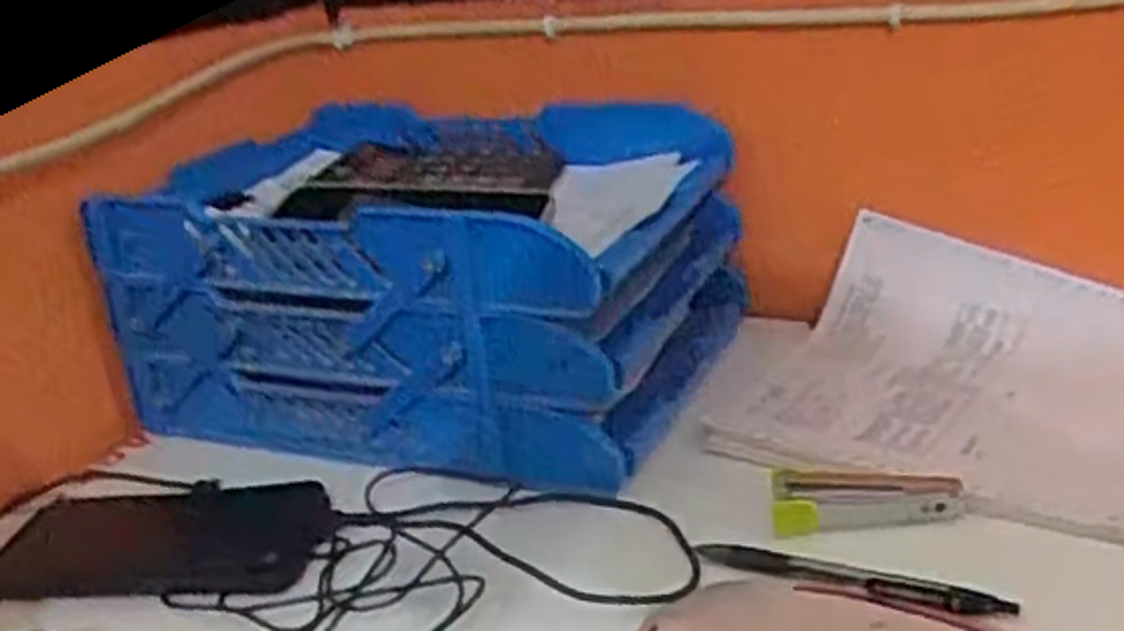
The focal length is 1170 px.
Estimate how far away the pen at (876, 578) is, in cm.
52.9
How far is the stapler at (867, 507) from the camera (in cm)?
58.0
